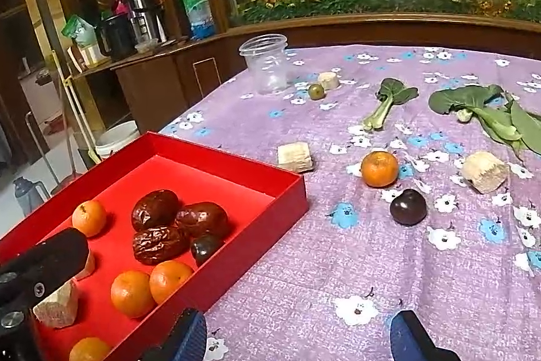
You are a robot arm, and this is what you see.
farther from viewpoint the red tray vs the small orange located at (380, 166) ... red tray
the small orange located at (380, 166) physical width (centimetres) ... 3.2
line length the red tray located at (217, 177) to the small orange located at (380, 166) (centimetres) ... 16.1
